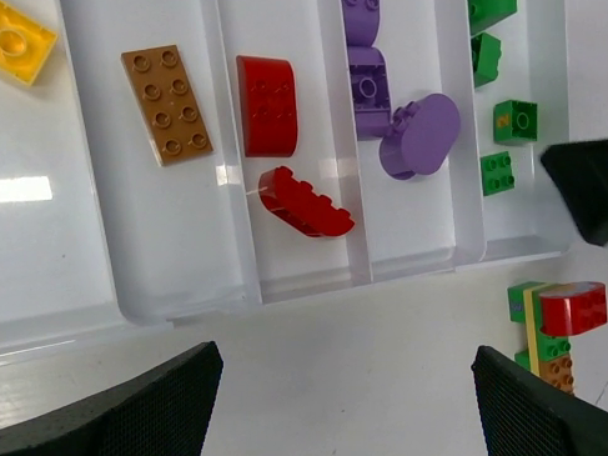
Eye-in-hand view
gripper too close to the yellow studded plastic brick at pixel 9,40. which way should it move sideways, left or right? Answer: right
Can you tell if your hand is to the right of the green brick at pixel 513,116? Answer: no
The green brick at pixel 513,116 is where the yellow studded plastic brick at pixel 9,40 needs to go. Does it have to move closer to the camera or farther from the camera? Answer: farther
